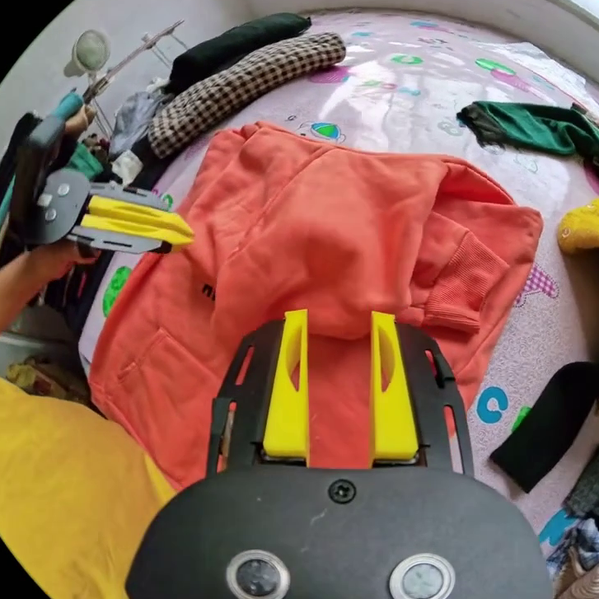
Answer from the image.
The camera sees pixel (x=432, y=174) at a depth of 0.218 m.
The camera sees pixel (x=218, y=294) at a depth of 0.246 m.
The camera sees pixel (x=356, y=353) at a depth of 0.251 m.
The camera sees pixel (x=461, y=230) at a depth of 0.217 m.
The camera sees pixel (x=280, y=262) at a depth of 0.230 m.
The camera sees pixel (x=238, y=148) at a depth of 0.374 m.
